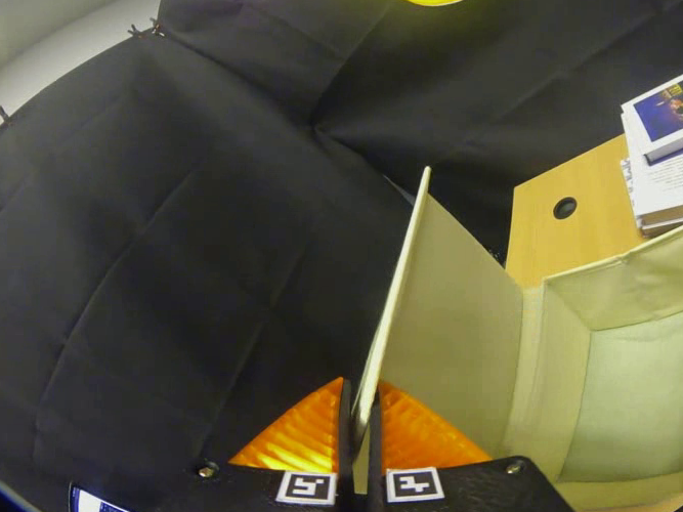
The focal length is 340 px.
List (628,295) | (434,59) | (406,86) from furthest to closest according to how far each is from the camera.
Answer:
(406,86) → (434,59) → (628,295)

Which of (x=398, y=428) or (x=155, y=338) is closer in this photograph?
(x=398, y=428)

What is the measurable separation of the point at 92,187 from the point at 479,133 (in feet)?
2.93

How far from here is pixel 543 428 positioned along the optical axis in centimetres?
24.7

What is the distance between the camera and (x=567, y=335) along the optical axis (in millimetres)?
303

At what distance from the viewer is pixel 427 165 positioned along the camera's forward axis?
84.4 cm

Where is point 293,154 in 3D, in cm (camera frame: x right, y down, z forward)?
(-12.1, -28.7, 78.9)

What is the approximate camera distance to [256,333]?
2.196 feet

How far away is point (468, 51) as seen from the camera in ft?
1.74

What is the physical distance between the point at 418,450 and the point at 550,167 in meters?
0.81

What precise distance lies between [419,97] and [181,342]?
0.79m

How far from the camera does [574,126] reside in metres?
0.55

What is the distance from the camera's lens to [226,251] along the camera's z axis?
0.68m

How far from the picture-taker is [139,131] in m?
0.64

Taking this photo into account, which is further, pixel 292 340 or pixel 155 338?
pixel 292 340

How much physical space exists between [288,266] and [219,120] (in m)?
0.45

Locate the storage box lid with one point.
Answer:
(449,329)

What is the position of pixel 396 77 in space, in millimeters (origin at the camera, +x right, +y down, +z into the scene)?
(120, -463, 653)
